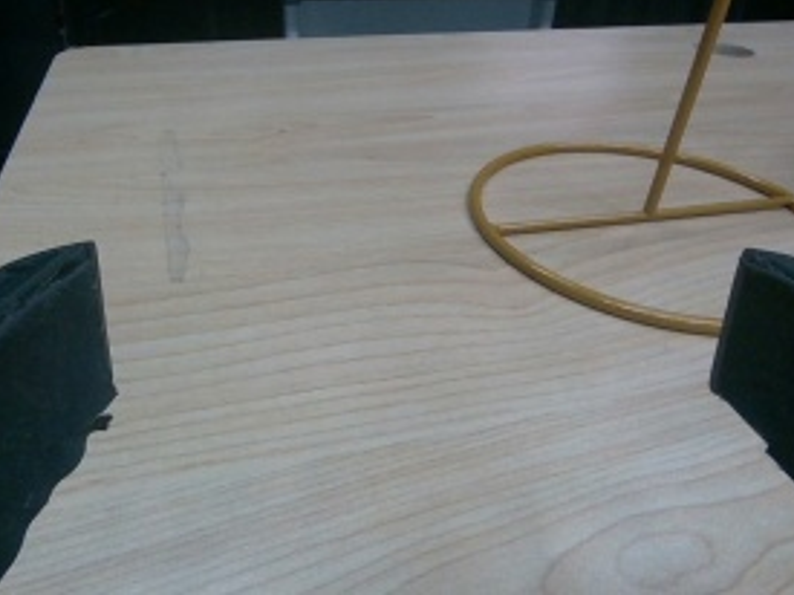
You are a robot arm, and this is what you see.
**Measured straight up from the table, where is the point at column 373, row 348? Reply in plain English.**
It's 0 mm up.

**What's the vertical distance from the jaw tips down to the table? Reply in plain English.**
The drop is 71 mm.

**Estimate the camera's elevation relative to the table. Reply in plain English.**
The camera is at 137 mm.

